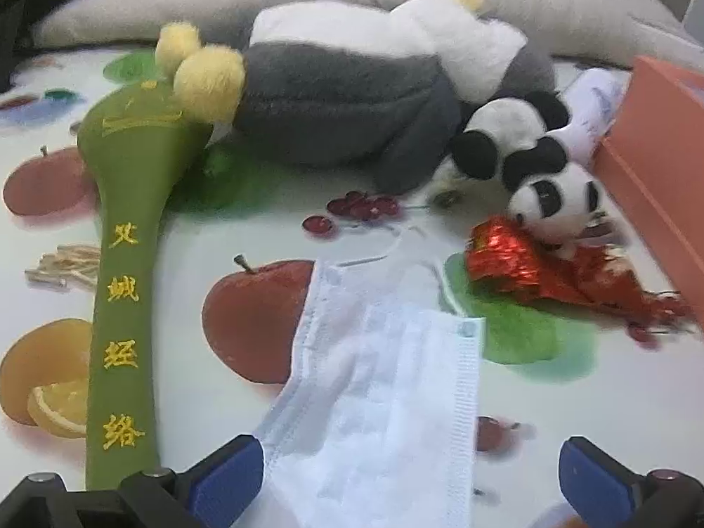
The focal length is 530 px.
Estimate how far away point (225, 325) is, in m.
0.256
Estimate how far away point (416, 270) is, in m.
0.309
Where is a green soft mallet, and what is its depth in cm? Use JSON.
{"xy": [122, 273], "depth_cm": 22.3}
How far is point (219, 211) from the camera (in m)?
0.316
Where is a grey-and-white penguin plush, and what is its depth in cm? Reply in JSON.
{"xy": [343, 90], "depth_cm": 28.7}
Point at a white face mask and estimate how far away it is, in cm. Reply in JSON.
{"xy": [385, 400], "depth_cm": 23.5}
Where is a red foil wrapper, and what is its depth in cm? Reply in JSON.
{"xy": [525, 267], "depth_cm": 30.1}
